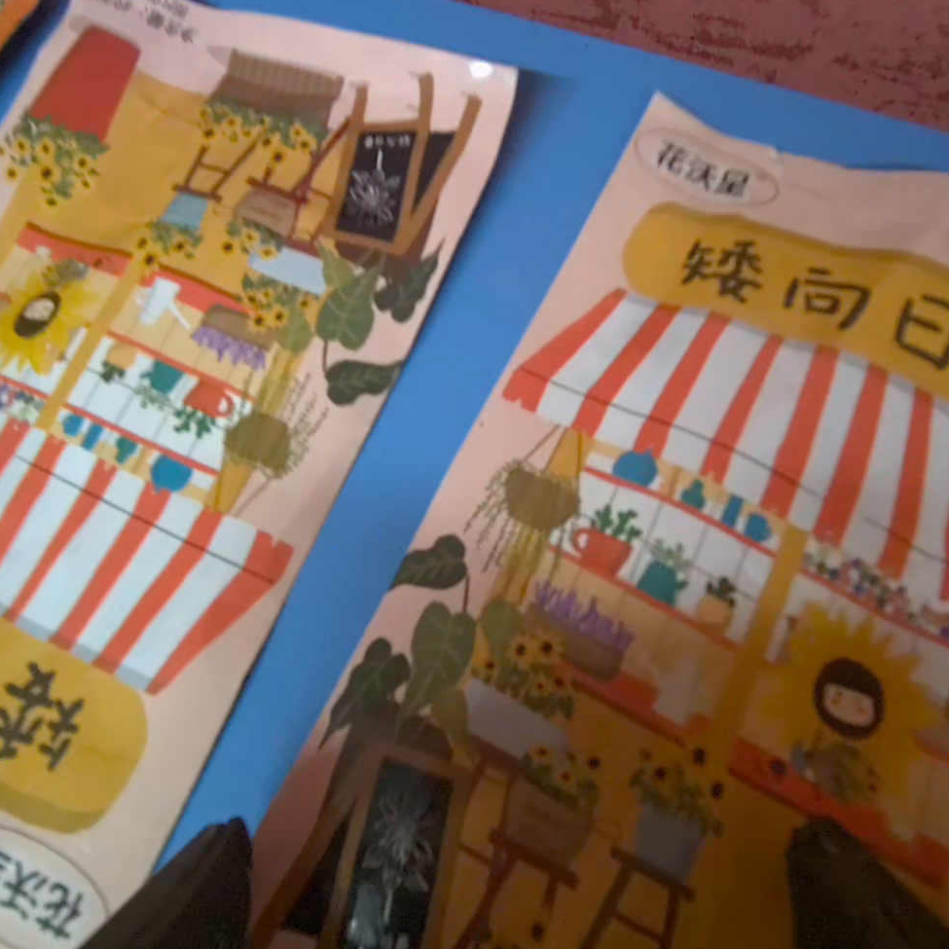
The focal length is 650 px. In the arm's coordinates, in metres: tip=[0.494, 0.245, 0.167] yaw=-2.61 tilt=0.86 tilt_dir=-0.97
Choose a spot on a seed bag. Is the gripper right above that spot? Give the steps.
Seed bag: at (849, 547)
Where the gripper would land: (510, 862)
Error right in the image ≈ 0.055 m
Error up in the image ≈ 0.044 m
Image right, in the arm's axes = (cos(yaw), sin(yaw)) = (cos(-2.61), sin(-2.61)) = (-0.862, -0.507)
Image up, in the arm's axes = (-sin(yaw), cos(yaw)) = (0.507, -0.862)
Move = error right × image right + error up × image up = 0.055 × (-0.862, -0.507) + 0.044 × (0.507, -0.862) = (-0.025, -0.066) m
Goal = tip + move = (0.494, 0.245) + (-0.025, -0.066) = (0.469, 0.179) m
Distance to move = √((-0.025)² + (-0.066)²) = 0.071 m
Lined up (within 0.02 m)? 0.071 ≥ 0.02, so no
